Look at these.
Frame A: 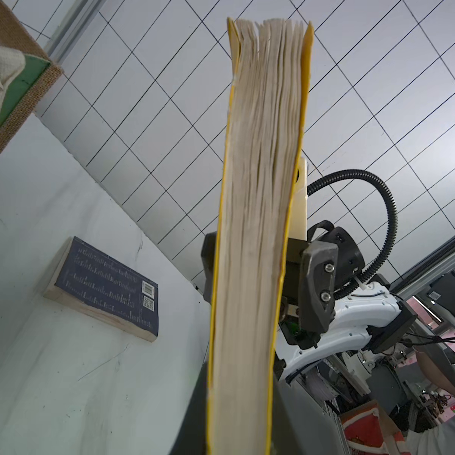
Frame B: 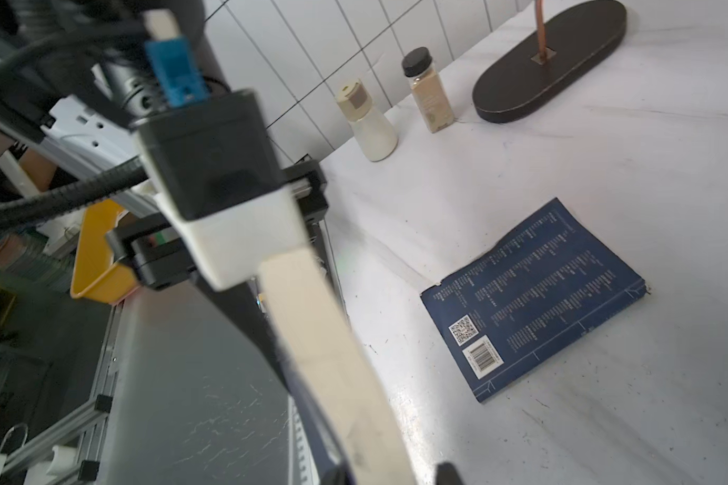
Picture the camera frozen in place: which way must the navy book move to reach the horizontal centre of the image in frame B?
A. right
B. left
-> B. left
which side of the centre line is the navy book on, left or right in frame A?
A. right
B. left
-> B. left
